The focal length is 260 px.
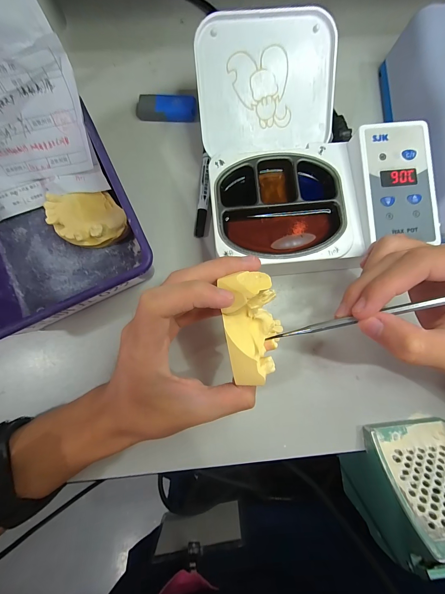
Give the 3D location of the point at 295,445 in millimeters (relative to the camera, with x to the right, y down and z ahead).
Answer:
(68, 138, 246)

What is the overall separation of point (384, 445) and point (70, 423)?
26.3 centimetres

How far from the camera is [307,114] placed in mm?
243

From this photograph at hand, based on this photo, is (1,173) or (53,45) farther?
(1,173)

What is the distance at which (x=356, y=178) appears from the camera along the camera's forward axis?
8.90 inches

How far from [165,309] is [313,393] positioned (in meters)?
0.186

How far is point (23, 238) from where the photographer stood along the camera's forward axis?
0.268 metres

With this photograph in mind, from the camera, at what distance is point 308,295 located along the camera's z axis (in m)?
0.262

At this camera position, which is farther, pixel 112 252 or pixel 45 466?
pixel 112 252

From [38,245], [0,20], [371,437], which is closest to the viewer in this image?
[0,20]

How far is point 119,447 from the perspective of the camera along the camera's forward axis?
0.638 feet

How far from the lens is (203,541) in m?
0.291

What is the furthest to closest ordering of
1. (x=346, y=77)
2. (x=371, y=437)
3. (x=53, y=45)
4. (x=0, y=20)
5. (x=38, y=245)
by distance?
1. (x=346, y=77)
2. (x=38, y=245)
3. (x=371, y=437)
4. (x=53, y=45)
5. (x=0, y=20)

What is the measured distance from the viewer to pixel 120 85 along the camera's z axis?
0.290 m

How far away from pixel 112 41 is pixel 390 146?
0.333 m

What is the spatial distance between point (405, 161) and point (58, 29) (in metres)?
0.400

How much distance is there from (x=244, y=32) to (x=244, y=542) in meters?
0.493

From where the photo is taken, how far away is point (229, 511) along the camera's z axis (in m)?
0.329

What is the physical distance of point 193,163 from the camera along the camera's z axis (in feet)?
0.932

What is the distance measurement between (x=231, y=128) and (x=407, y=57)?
189 mm

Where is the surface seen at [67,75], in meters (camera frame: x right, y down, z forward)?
(-0.123, -0.177, 0.206)

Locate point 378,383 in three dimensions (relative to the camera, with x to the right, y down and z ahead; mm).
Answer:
(152, 84, 254)
